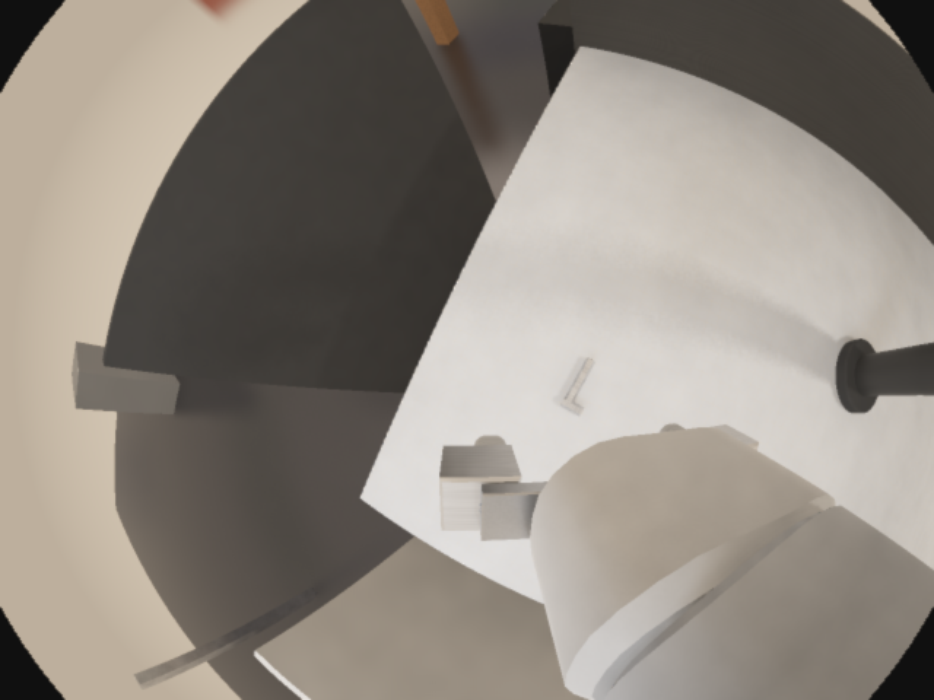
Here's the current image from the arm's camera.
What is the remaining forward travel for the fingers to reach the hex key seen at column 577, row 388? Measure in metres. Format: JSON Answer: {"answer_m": 0.17}
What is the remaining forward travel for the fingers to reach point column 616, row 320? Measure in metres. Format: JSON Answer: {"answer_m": 0.18}
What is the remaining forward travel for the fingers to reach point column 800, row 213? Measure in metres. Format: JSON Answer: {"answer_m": 0.14}
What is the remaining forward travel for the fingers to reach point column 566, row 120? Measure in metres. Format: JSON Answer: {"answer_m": 0.27}
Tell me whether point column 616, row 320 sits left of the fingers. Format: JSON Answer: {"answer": false}
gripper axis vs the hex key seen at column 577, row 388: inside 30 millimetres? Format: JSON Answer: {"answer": false}
